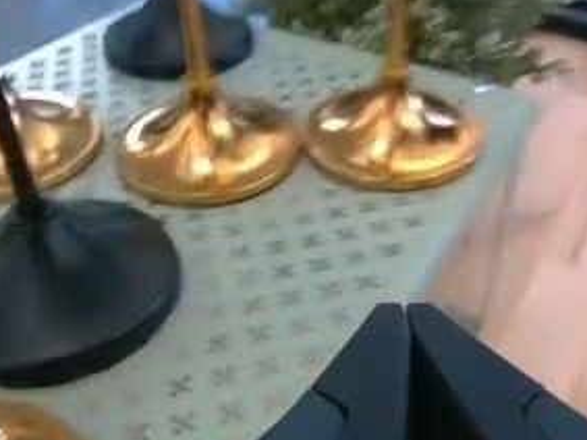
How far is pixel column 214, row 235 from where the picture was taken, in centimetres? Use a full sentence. The camera is separated from pixel column 214, row 235 by 22.9 cm.
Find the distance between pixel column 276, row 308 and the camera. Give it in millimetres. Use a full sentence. Looking through the camera, pixel column 276, row 308 is about 201 mm away.
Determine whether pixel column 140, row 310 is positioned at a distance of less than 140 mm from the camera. nope
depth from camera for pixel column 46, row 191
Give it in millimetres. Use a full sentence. Seen from the camera, pixel column 46, row 191 lies at a depth of 250 mm.
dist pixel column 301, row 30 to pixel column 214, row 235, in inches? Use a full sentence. The direct distance between pixel column 301, row 30 and pixel column 214, row 235 works out to 6.7 in.
